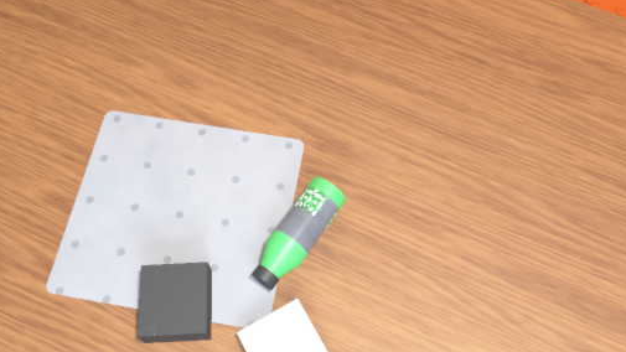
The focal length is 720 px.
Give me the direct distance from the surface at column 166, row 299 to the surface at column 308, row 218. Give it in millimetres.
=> 179
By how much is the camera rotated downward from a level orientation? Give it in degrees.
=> 67
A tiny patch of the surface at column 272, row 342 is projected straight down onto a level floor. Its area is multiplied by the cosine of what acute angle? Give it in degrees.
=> 0
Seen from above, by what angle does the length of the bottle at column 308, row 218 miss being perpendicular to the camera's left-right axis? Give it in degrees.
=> 35
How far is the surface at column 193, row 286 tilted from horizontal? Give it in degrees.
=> 0
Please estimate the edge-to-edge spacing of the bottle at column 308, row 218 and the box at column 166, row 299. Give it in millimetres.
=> 47
